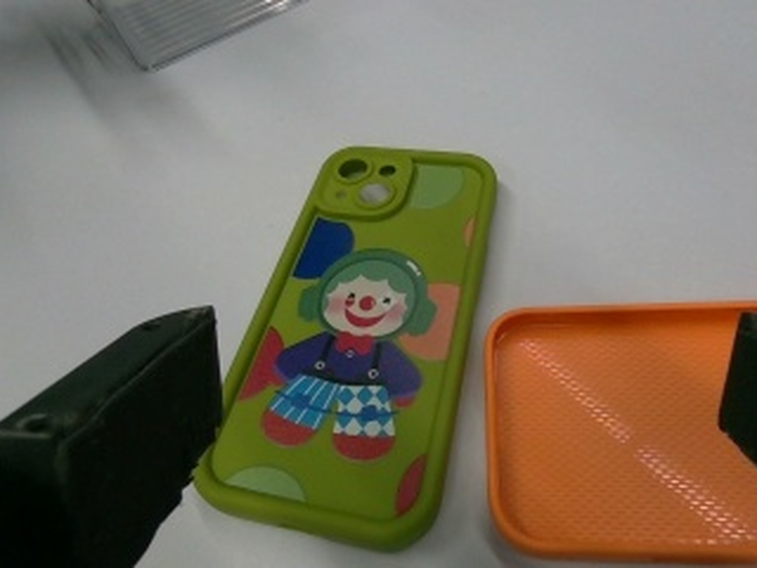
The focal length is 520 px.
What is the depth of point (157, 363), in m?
0.072
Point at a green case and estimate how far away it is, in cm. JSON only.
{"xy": [322, 465], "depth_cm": 14.7}
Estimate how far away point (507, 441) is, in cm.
15.4
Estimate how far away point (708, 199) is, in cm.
20.1
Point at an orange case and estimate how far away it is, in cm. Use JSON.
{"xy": [623, 481], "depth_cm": 14.4}
